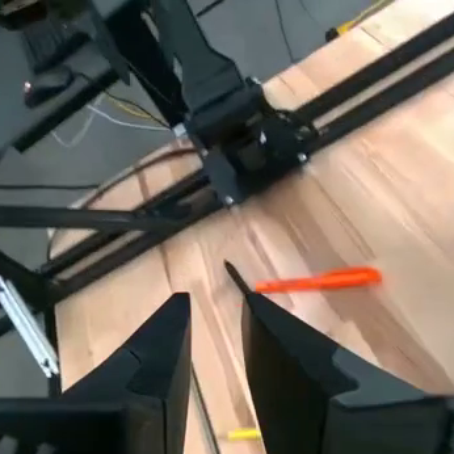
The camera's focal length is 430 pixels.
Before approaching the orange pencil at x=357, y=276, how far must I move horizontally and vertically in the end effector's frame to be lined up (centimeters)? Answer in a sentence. You'd move 17.4 centimetres to the right and 13.8 centimetres down.
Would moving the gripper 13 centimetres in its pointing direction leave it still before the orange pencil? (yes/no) yes
